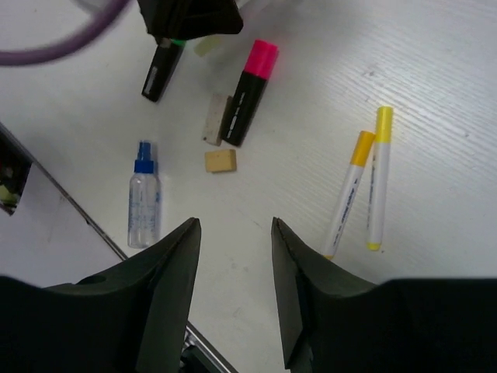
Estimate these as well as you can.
**Question:** How far does the pink-capped highlighter @ [261, 61] extend at its longest in centimeters?
**Answer:** 10.4 cm

**Question:** How far into the scene is the blue-capped glue bottle @ [144, 183], counting from the camera in centimeters?
**Answer:** 36.2 cm

**Question:** How wide does the hand have to open to take the pink-capped highlighter @ [261, 61] in centimeters?
**Answer:** 2.5 cm

**Question:** What depth would a depth sensor at the camera report for the tan eraser @ [220, 161] in centimeters?
**Answer:** 32.4 cm

**Question:** In the real world, how wide is the tan eraser @ [220, 161] in centimeters?
**Answer:** 2.2 cm

**Question:** What's the depth to the pink-capped highlighter @ [261, 61] in centimeters?
**Answer:** 29.4 cm

